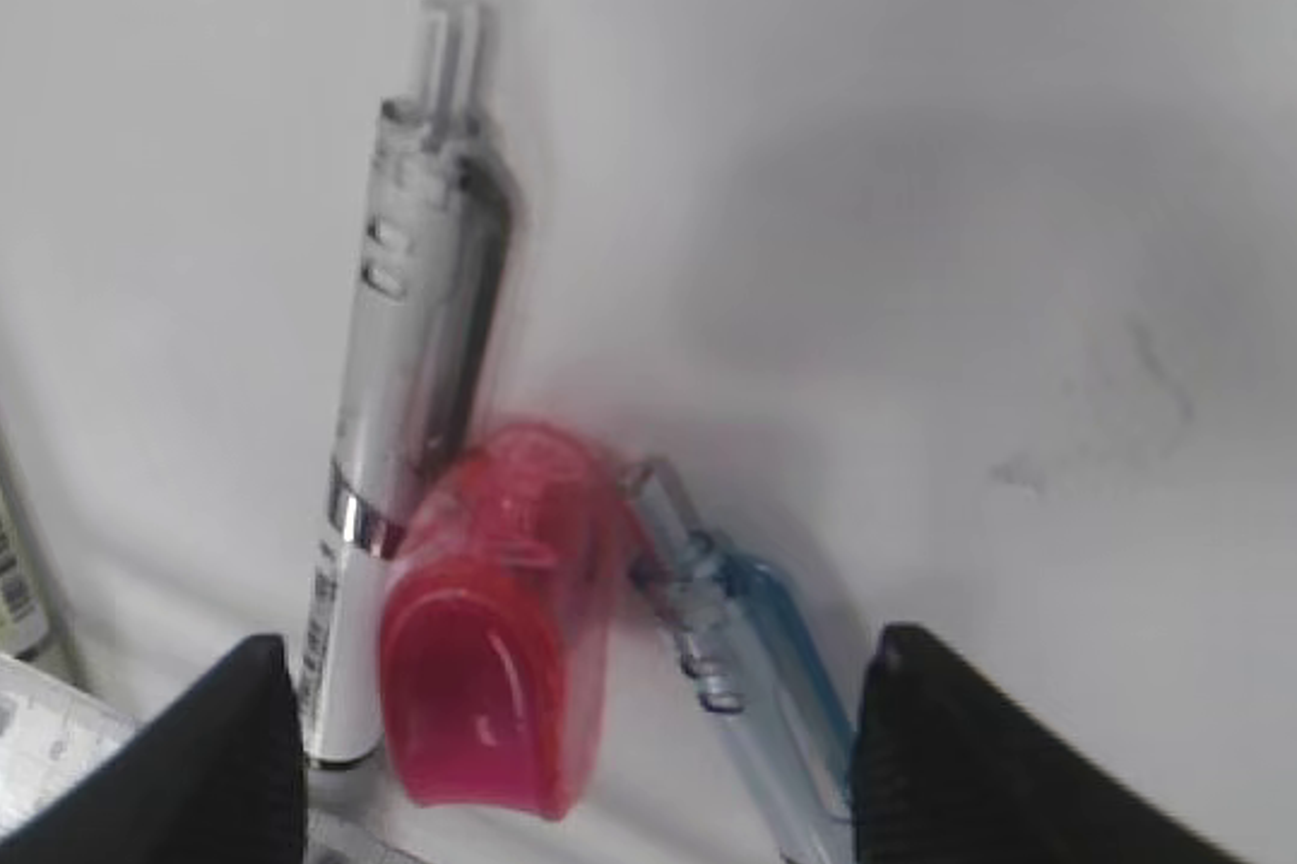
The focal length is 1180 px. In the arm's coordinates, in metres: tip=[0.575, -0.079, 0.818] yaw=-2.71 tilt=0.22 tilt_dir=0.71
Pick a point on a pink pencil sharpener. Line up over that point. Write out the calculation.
Pink pencil sharpener: at (494, 651)
Spot straight below the gripper: (571, 664)
Gap right in the image ~ -0.006 m
Gap up in the image ~ 0.006 m
Image right, in the arm's axes = (cos(yaw), sin(yaw)) = (cos(-2.71), sin(-2.71)) = (-0.908, -0.418)
Image up, in the arm's axes = (-sin(yaw), cos(yaw)) = (0.418, -0.908)
Move = gap right * image right + gap up * image up = -0.006 * (-0.908, -0.418) + 0.006 * (0.418, -0.908) = (0.008, -0.003) m
Goal = tip + move = (0.575, -0.079) + (0.008, -0.003) = (0.583, -0.082) m
Distance to move = sqrt(0.008**2 + (-0.003)**2) = 0.009 m
Already lined up (within 0.02 m)? 0.009 < 0.02, so yes
